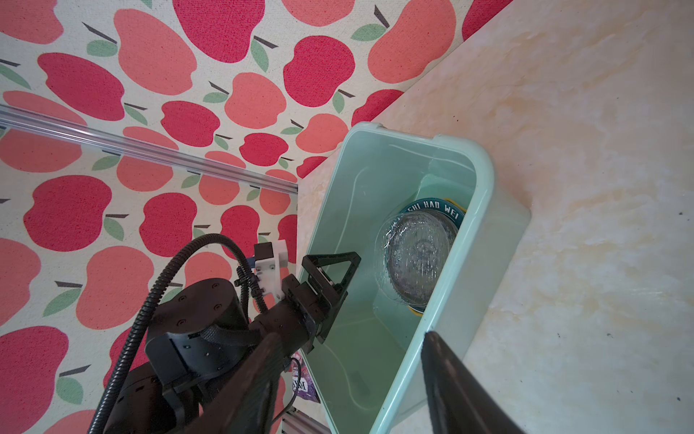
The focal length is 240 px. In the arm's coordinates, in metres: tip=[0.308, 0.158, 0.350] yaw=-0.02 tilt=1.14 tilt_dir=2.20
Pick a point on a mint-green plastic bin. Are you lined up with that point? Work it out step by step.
Mint-green plastic bin: pixel (394, 167)
Spot straight below the gripper: (571, 312)
Offset right in the picture ~ -0.180 m
Offset up in the picture ~ 0.229 m
Picture right, in the arm's axes = (cos(yaw), sin(yaw)) = (cos(-0.02), sin(-0.02)) = (1.000, -0.020)
Picture up, in the arm's axes = (-sin(yaw), cos(yaw)) = (0.020, 1.000)
Move = offset right * picture right + offset up * picture up = -0.180 * (1.000, -0.020) + 0.229 * (0.020, 1.000) = (-0.175, 0.233) m
Goal = tip + move = (0.308, 0.158) + (-0.175, 0.233) = (0.133, 0.391) m
Length of the move = sqrt((-0.175)**2 + 0.233**2) = 0.291 m
Lined up (within 0.02 m)? 0.291 >= 0.02, so no
